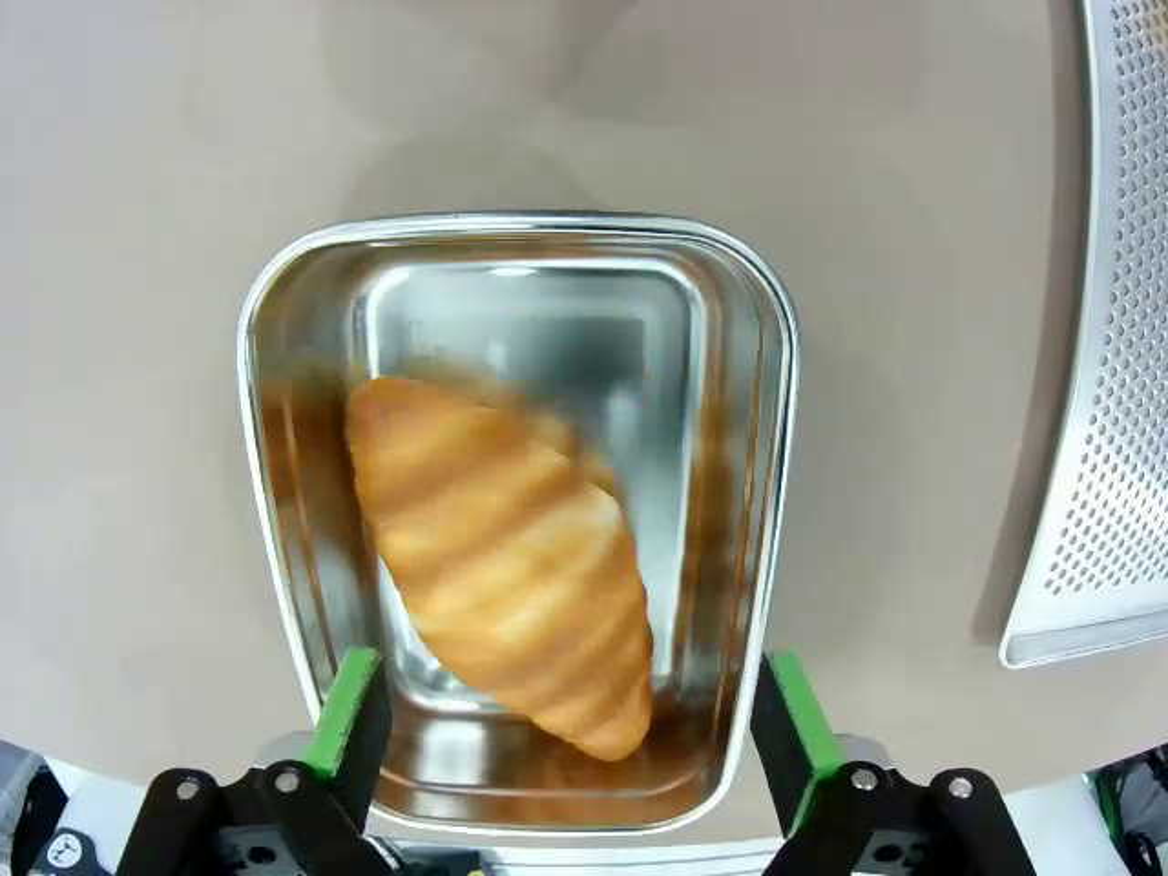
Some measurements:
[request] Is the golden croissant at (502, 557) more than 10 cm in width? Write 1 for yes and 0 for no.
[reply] 0
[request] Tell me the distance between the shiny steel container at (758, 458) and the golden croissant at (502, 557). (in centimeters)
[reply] Estimated: 7 cm.
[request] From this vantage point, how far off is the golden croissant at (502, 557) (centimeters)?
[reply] It's 18 cm away.
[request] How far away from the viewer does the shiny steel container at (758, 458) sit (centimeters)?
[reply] Looks like 16 cm.
